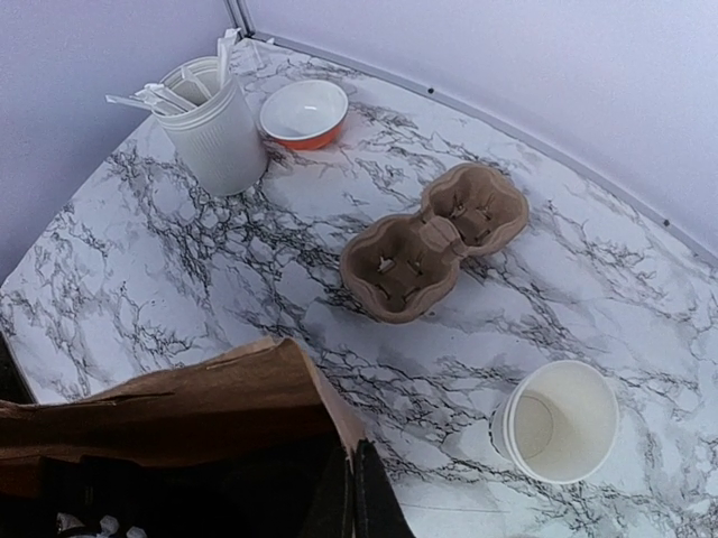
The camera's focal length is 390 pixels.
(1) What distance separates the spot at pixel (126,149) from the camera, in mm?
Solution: around 576mm
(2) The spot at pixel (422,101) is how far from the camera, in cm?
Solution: around 53.4cm
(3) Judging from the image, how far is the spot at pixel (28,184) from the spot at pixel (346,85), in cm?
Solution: around 58.0cm
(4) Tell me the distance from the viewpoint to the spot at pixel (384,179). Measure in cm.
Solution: around 47.9cm
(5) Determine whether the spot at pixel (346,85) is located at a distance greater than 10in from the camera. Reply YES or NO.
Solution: YES
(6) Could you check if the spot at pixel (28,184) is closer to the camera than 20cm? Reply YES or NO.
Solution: NO
